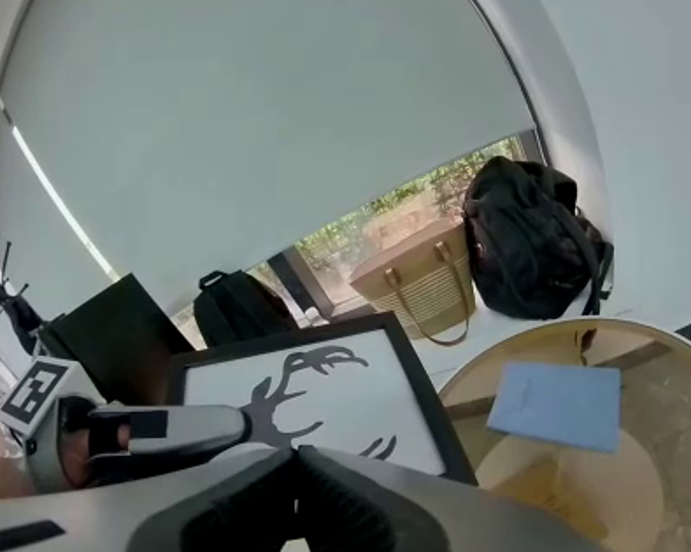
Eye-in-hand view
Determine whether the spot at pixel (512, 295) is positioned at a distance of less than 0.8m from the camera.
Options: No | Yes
Yes
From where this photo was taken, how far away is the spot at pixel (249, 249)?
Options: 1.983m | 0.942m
0.942m
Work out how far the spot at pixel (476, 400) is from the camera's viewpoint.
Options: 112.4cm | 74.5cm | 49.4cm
49.4cm
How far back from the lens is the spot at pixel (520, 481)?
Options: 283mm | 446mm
446mm
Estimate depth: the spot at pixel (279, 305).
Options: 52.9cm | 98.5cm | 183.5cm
98.5cm
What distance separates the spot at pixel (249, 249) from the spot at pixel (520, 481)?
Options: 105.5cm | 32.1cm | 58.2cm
105.5cm
